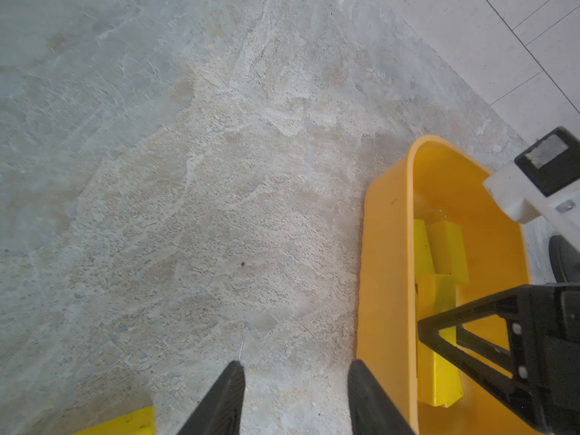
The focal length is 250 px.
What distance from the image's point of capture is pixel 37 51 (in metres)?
0.159

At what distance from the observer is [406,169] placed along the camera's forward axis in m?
0.189

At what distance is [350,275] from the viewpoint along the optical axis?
214 mm

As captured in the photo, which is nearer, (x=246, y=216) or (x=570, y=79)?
(x=246, y=216)

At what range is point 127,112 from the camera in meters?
0.172

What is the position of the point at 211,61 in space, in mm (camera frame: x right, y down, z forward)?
(-64, -119, 211)

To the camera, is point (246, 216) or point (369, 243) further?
point (369, 243)

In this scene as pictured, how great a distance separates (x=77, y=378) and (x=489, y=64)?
0.621 m

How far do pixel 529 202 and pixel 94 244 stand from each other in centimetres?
27.0

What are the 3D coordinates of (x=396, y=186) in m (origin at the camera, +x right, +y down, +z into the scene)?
(0.085, -0.022, 0.196)

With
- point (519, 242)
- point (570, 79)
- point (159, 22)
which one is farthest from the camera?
point (570, 79)

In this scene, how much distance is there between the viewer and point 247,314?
0.554ft

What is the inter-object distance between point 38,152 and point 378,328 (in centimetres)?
23.1

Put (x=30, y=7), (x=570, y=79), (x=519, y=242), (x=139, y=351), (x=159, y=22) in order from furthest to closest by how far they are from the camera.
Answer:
(x=570, y=79), (x=519, y=242), (x=159, y=22), (x=30, y=7), (x=139, y=351)

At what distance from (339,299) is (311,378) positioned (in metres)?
0.058

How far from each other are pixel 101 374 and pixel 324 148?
21.9 cm

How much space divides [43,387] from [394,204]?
228 millimetres

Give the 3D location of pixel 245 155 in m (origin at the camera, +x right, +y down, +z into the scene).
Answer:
(-0.035, -0.046, 0.202)

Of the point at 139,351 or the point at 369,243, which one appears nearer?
the point at 139,351

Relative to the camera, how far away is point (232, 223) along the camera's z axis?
18.2cm

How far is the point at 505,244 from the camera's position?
0.241 m

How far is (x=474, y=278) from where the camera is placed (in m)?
0.256

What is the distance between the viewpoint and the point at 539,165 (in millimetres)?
159
